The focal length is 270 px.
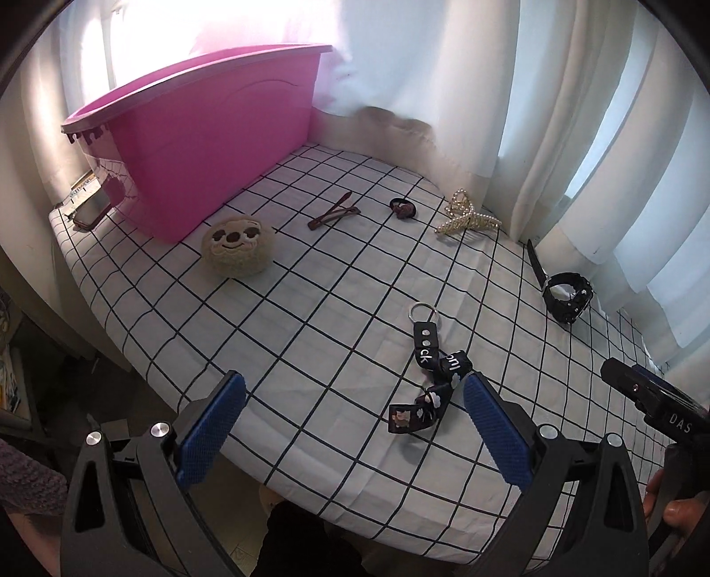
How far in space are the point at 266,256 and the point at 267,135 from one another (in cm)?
19.9

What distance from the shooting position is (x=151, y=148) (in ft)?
0.527

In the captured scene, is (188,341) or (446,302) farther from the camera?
(446,302)

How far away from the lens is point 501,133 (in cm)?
24.7

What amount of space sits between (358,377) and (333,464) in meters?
0.074

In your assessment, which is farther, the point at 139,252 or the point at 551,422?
the point at 139,252

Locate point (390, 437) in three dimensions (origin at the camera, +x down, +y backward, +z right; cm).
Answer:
(10.9, -18.8, 2.7)

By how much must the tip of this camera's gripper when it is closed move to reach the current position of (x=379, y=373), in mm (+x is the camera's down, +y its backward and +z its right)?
(29, -87, 21)

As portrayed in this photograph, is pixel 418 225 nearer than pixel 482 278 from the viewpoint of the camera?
No

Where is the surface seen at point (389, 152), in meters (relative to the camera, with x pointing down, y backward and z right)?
(-0.238, -0.405, 0.057)

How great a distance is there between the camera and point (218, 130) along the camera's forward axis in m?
0.222

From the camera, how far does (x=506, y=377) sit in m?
0.228

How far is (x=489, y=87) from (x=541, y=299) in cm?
26.5

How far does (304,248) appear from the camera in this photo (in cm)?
28.4

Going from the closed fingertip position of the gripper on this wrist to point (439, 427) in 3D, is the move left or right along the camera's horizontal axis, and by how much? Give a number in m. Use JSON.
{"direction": "right", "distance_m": 0.070}

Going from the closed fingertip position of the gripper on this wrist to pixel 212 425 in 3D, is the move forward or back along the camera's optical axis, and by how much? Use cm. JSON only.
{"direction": "back", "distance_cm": 5.4}

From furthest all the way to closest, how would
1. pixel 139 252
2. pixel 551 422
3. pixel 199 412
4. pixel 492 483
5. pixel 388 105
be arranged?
pixel 388 105 → pixel 139 252 → pixel 551 422 → pixel 492 483 → pixel 199 412

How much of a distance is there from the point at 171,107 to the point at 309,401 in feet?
0.900

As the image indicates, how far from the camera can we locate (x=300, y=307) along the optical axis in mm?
243

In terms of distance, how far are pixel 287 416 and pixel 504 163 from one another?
15.99 inches

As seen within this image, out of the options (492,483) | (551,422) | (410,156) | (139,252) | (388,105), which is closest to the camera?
(492,483)

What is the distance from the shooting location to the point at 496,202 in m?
0.356

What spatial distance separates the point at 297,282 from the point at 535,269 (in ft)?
1.010

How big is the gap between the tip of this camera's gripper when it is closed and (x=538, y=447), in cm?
9.1

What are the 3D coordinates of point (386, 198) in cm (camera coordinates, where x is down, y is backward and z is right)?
(-13.3, -35.2, 4.3)

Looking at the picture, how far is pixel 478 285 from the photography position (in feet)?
0.936

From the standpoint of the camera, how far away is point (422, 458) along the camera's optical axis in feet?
0.592
